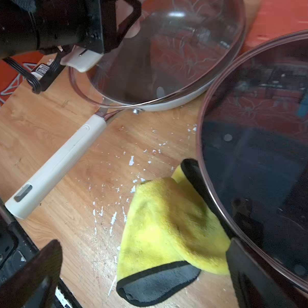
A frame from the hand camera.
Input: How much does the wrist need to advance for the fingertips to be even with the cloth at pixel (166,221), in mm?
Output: About 86 millimetres
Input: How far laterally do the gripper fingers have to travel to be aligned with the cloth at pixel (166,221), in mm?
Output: Right 24 millimetres
